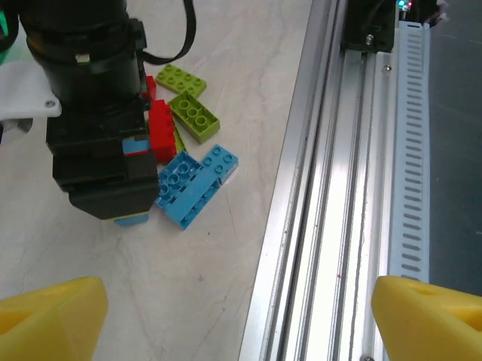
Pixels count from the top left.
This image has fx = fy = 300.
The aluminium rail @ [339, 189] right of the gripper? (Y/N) Y.
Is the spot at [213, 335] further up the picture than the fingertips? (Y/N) N.
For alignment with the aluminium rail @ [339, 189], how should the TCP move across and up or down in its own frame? 0.117 meters right; 0.083 meters down.
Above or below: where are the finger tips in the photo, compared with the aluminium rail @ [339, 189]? Below.
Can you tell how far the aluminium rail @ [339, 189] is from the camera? 0.336 meters.
